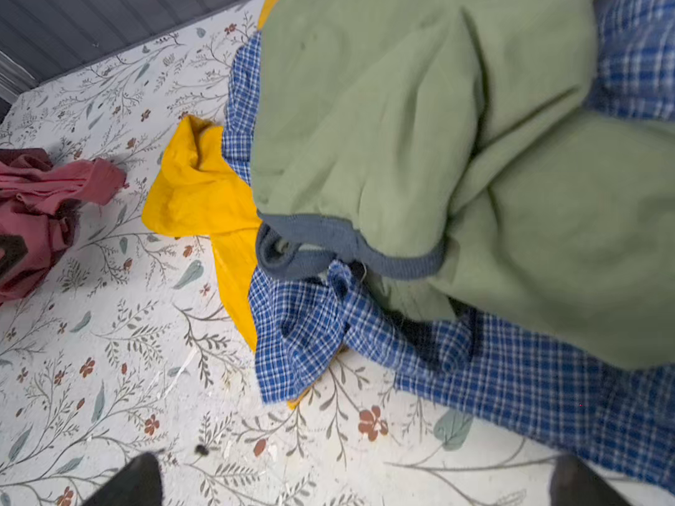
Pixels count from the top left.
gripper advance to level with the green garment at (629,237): 57 mm
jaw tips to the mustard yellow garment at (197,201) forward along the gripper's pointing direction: 290 mm
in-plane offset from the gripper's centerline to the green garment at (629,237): right: 89 mm, up: 27 mm
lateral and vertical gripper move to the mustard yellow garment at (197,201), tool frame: left: 140 mm, down: 56 mm
